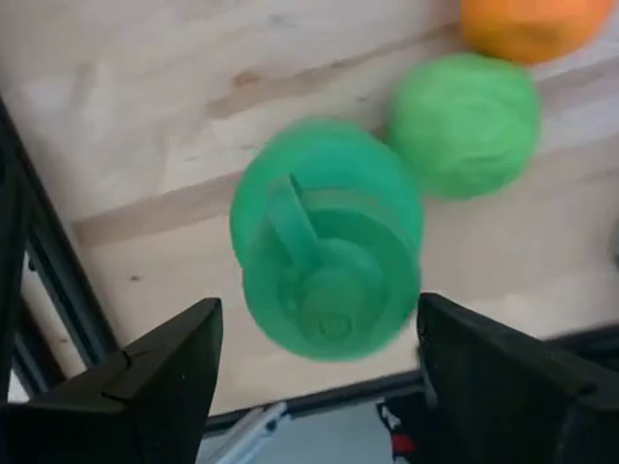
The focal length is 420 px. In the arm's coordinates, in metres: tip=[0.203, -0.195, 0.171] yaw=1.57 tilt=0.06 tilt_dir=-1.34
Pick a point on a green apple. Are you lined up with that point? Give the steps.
Green apple: pixel (466, 123)
Where the gripper would land: (318, 308)
Error right in the picture ≈ 0.073 m
Error up in the picture ≈ 0.036 m
Picture right, in the arm's axes = (cos(yaw), sin(yaw)) = (cos(1.57), sin(1.57)) = (0.001, 1.000)
Picture up, in the arm's axes = (-sin(yaw), cos(yaw)) = (-1.000, 0.001)
Move = error right × picture right + error up × picture up = 0.073 × (0.001, 1.000) + 0.036 × (-1.000, 0.001) = (-0.036, 0.073) m
Goal = tip + move = (0.203, -0.195) + (-0.036, 0.073) = (0.167, -0.122) m
Length of the move = √((-0.036)² + 0.073²) = 0.081 m
Lined up (within 0.02 m)? 0.081 ≥ 0.02, so no
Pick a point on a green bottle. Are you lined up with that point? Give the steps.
Green bottle: pixel (324, 245)
Where the gripper would land: (318, 308)
Error right in the picture ≈ 0.001 m
Error up in the picture ≈ 0.018 m
Picture right, in the arm's axes = (cos(yaw), sin(yaw)) = (cos(1.57), sin(1.57)) = (0.001, 1.000)
Picture up, in the arm's axes = (-sin(yaw), cos(yaw)) = (-1.000, 0.001)
Move = error right × picture right + error up × picture up = 0.001 × (0.001, 1.000) + 0.018 × (-1.000, 0.001) = (-0.018, 0.001) m
Goal = tip + move = (0.203, -0.195) + (-0.018, 0.001) = (0.185, -0.194) m
Length of the move = √((-0.018)² + 0.001²) = 0.018 m
Lined up (within 0.02 m)? 0.018 < 0.02, so yes
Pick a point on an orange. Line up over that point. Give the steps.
Orange: pixel (528, 19)
Where the gripper would land: (318, 308)
Error right in the picture ≈ 0.095 m
Error up in the picture ≈ 0.081 m
Picture right, in the arm's axes = (cos(yaw), sin(yaw)) = (cos(1.57), sin(1.57)) = (0.001, 1.000)
Picture up, in the arm's axes = (-sin(yaw), cos(yaw)) = (-1.000, 0.001)
Move = error right × picture right + error up × picture up = 0.095 × (0.001, 1.000) + 0.081 × (-1.000, 0.001) = (-0.081, 0.095) m
Goal = tip + move = (0.203, -0.195) + (-0.081, 0.095) = (0.122, -0.100) m
Length of the move = √((-0.081)² + 0.095²) = 0.125 m
Lined up before moving (within 0.02 m)? 0.125 ≥ 0.02, so no
